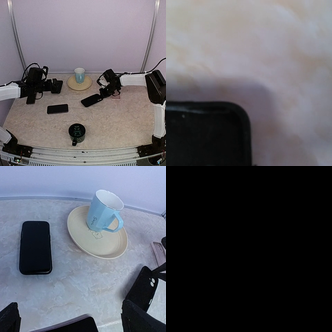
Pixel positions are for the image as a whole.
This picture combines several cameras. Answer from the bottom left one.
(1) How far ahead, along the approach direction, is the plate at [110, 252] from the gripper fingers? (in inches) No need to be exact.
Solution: Roughly 9 in
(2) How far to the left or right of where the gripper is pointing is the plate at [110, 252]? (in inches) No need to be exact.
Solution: Right 5 in
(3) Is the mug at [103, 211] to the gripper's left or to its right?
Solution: Right
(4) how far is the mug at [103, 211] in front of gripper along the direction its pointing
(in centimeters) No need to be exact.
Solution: Roughly 23 cm
